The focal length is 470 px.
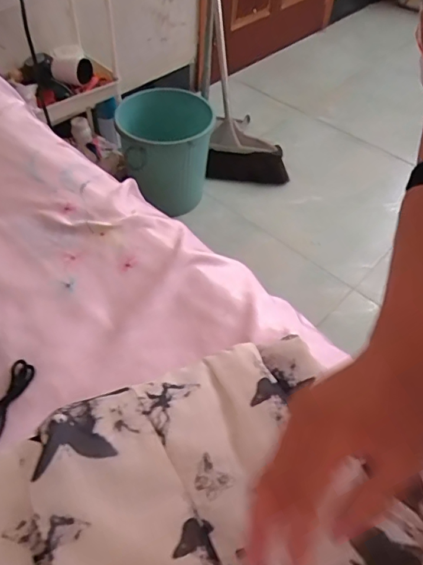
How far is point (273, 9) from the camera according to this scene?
2090 mm

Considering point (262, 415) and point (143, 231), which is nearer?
point (262, 415)

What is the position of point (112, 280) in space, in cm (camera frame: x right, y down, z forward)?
(-11.8, -0.3, 56.0)

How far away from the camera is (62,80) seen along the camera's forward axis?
4.253 ft

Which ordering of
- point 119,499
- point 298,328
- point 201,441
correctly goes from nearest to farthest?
point 119,499
point 201,441
point 298,328

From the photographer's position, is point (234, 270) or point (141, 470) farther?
point (234, 270)

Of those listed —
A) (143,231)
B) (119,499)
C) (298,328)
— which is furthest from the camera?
(143,231)

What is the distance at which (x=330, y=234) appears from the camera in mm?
1494

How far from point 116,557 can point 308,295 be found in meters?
0.960

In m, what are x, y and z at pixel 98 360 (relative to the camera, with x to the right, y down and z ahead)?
(-0.120, 0.081, 0.500)

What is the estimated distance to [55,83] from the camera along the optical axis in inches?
49.09

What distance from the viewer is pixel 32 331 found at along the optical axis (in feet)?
1.675

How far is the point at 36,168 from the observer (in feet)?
2.220

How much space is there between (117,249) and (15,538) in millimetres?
324

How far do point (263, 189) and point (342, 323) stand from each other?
20.59 inches

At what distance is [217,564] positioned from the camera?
344 mm

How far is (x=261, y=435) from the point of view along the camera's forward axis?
390 millimetres

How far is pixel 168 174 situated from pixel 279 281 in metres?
0.419

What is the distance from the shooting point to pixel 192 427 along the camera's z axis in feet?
1.290

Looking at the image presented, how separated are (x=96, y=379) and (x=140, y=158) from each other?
0.817m

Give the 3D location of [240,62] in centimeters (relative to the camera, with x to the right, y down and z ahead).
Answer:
(12.8, -96.5, 202.4)

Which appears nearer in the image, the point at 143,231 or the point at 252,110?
the point at 143,231

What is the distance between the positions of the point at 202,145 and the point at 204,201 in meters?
0.208
